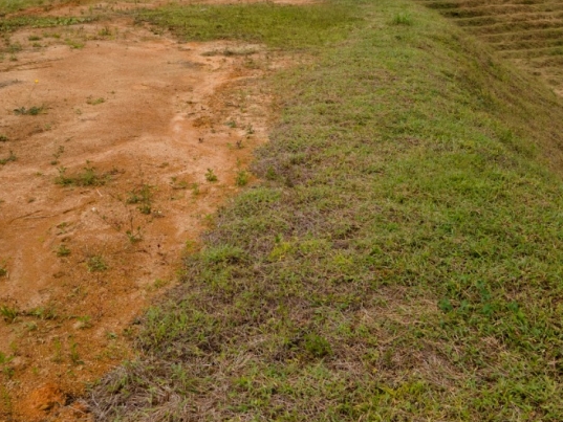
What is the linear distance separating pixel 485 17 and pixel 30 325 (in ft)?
68.2

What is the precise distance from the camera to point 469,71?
1062 cm

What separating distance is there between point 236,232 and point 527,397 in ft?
8.42

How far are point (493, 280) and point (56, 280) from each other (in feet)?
10.9

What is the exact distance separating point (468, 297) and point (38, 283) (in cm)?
319

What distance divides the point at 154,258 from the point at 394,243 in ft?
6.52

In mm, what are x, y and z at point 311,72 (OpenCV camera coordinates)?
(503, -2288, 9140)

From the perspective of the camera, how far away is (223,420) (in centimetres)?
334

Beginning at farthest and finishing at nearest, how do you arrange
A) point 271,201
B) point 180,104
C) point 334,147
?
point 180,104
point 334,147
point 271,201

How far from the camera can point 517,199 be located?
5.66 meters

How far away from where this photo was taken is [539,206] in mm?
5617

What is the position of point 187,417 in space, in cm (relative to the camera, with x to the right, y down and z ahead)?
(-53, 114, 336)

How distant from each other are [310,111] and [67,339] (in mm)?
4612

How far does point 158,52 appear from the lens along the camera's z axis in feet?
33.0

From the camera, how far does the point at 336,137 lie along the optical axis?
6.76 metres

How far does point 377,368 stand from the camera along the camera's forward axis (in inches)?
146

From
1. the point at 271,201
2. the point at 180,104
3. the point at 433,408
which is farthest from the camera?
the point at 180,104

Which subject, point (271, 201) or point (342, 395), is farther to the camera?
point (271, 201)

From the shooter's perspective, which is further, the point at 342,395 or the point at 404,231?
the point at 404,231

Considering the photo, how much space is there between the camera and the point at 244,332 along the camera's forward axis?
13.1 feet

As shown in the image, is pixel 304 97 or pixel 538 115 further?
pixel 538 115

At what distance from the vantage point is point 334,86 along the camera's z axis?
27.5 ft

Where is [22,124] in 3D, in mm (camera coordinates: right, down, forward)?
(-3080, -1049, 6762)
